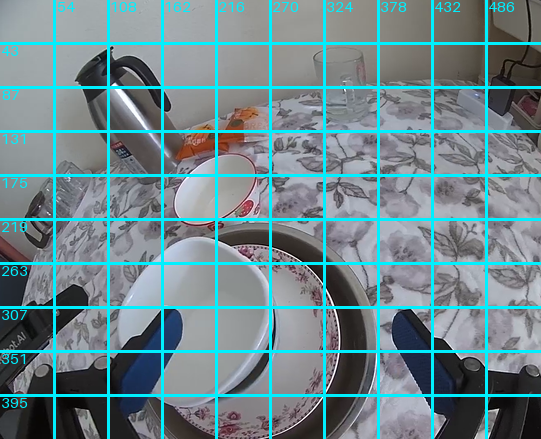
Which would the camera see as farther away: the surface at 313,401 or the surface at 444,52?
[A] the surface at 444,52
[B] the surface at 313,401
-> [A] the surface at 444,52
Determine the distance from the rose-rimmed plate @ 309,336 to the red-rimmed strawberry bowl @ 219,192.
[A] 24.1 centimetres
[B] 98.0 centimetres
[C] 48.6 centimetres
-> [A] 24.1 centimetres
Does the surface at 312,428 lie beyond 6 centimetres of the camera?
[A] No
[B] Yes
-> [B] Yes
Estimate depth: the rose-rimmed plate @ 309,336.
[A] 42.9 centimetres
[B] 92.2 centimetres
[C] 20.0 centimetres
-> [C] 20.0 centimetres
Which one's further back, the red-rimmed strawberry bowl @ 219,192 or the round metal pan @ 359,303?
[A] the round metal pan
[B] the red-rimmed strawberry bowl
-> [B] the red-rimmed strawberry bowl
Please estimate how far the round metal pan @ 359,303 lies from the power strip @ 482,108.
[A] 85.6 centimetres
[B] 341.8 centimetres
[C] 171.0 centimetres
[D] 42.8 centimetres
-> [D] 42.8 centimetres
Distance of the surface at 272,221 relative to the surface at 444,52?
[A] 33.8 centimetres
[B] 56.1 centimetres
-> [B] 56.1 centimetres
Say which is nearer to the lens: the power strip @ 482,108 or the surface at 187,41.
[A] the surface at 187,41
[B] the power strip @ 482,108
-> [B] the power strip @ 482,108
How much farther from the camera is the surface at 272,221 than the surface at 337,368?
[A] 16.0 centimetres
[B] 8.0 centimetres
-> [A] 16.0 centimetres
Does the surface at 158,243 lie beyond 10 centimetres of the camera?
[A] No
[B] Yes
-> [B] Yes
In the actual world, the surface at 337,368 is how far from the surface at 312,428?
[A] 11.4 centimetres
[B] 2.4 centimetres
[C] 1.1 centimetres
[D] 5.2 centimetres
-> [D] 5.2 centimetres
